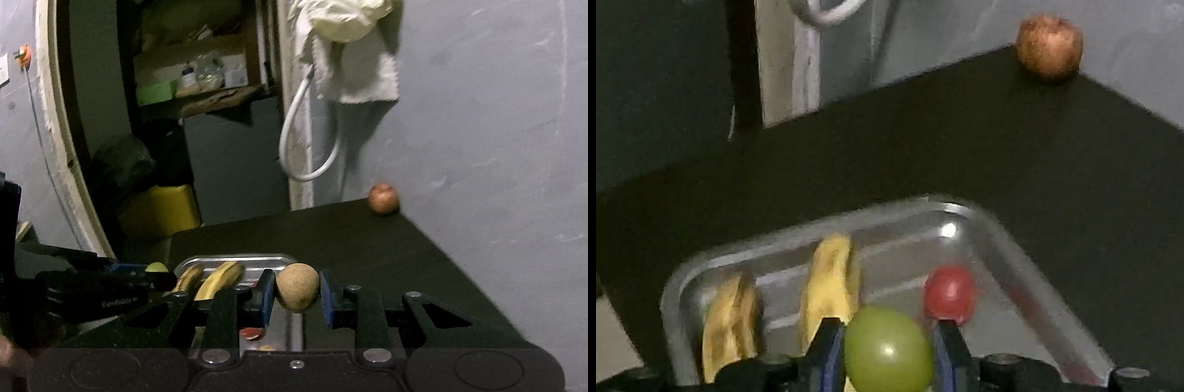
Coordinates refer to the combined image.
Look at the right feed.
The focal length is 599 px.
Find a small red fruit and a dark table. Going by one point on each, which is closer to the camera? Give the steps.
Small red fruit: at (948, 292), depth ≈ 31.2 cm
Dark table: at (1164, 196), depth ≈ 42.8 cm
Comparison: 31.2 < 42.8
Closer: small red fruit
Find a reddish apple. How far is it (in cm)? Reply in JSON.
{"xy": [1048, 44], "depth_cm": 52.3}
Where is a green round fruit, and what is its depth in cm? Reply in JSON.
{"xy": [887, 356], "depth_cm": 14.9}
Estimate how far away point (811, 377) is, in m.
0.115
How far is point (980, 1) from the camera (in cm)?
64.6
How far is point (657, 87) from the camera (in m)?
1.075
